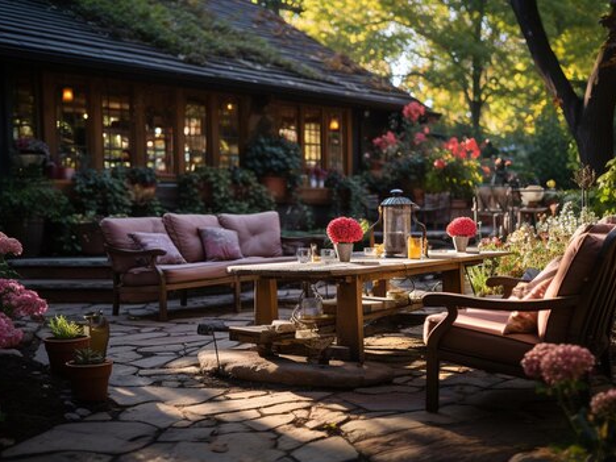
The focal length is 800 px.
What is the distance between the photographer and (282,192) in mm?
14869

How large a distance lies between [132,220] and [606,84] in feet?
23.5

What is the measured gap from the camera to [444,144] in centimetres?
1725

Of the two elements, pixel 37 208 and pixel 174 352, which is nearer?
pixel 174 352

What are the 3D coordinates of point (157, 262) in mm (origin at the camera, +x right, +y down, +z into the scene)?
(-1686, 354, 9063)

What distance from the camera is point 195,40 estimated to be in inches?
576

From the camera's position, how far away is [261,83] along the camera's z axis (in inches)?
551

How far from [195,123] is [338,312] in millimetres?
9088

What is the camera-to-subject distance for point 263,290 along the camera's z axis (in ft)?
21.8

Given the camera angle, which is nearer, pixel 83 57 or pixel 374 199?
pixel 83 57

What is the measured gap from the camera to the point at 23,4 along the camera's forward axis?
1376 cm

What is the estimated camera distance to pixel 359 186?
52.0 ft

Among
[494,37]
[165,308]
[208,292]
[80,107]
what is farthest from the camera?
[494,37]

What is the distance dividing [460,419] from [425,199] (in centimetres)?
1133

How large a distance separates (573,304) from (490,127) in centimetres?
3362

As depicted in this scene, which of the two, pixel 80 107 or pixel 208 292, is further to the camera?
pixel 80 107

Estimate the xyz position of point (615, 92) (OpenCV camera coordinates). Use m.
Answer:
(4.56, -2.05, 11.79)

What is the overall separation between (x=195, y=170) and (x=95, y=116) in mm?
1922

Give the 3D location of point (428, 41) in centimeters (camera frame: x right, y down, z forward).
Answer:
(382, -602, 2540)

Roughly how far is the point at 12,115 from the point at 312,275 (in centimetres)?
783

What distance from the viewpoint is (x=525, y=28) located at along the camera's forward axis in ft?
41.7

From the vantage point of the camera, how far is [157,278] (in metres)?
8.72

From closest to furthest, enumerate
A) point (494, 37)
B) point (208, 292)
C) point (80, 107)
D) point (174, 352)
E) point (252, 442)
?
1. point (252, 442)
2. point (174, 352)
3. point (208, 292)
4. point (80, 107)
5. point (494, 37)
